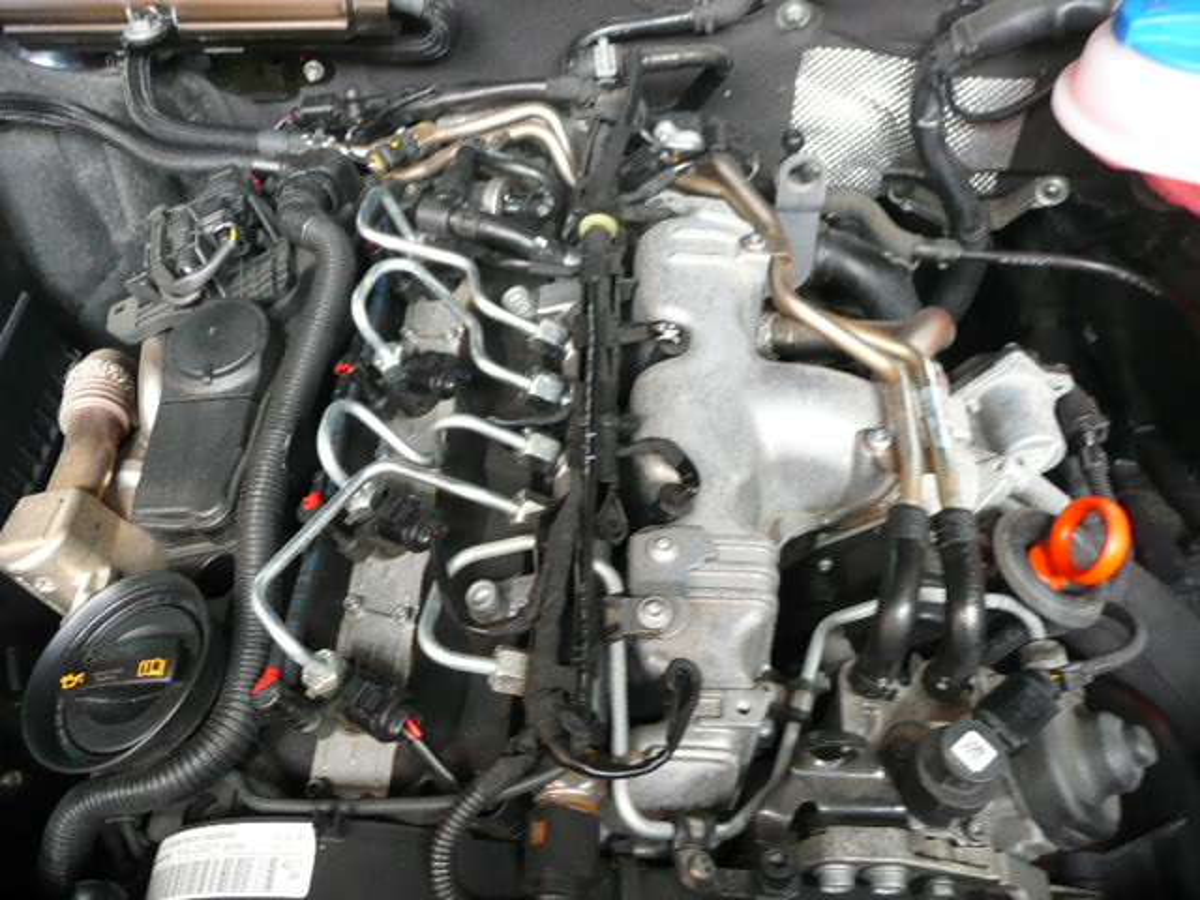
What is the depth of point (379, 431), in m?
0.448
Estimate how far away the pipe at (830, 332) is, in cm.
52.7
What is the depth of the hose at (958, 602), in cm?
40.5
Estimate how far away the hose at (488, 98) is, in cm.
61.0
